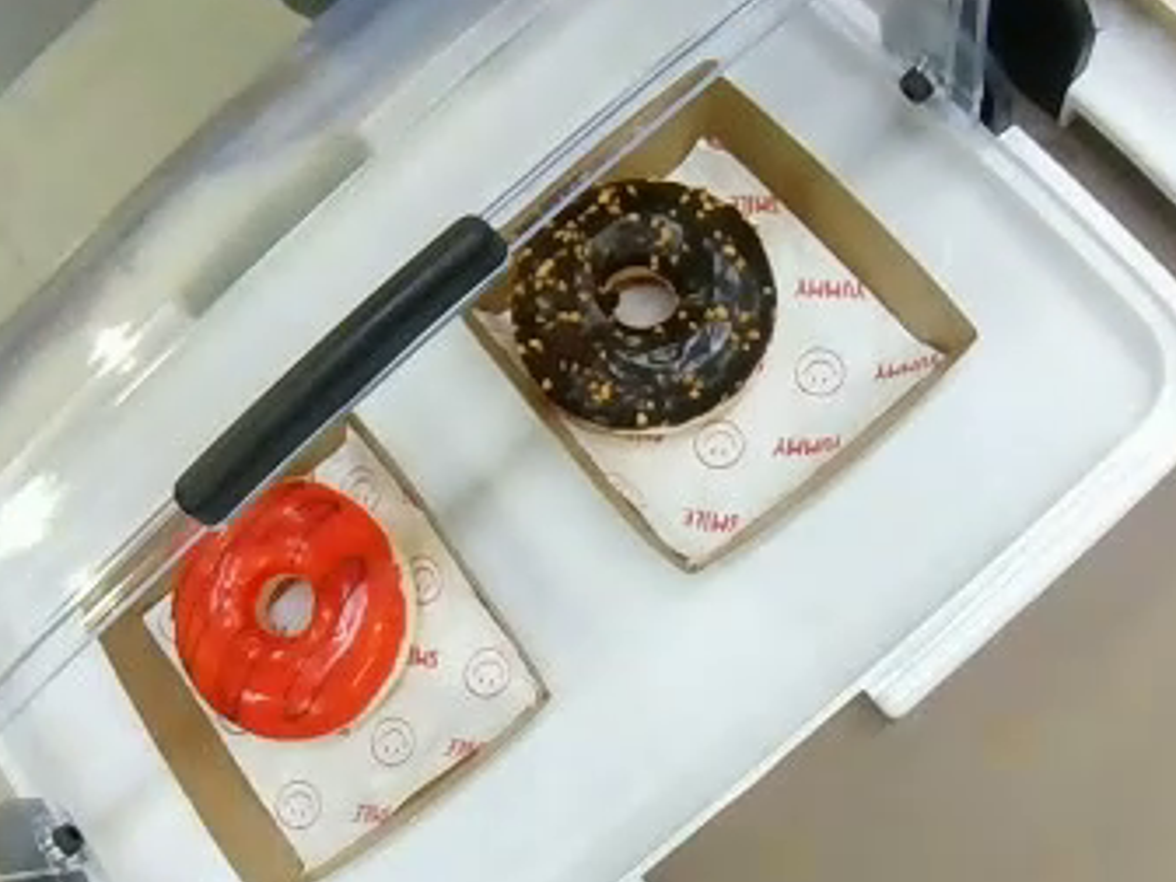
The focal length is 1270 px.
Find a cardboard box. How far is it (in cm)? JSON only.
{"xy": [796, 183], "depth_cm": 43.0}
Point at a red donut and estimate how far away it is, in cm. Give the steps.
Position in the image: (292, 603)
Edge pixels: (194, 688), (392, 549)
Span in the image = √((392 - 194)² + (688 - 549)²) = 242 px
True span ≈ 8.7 cm
Distance = focal length × true span / span in the image = 1270 × 8.7 / 242 = 45.7 cm
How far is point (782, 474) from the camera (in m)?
0.434
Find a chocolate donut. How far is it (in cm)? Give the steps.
Position in the image: (680, 243)
Edge pixels: (512, 304), (775, 304)
Span in the image = 775 - 512 = 263 px
True span ≈ 9.1 cm
Distance = focal length × true span / span in the image = 1270 × 9.1 / 263 = 43.9 cm
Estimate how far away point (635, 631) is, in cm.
44.3
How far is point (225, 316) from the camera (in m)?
0.286
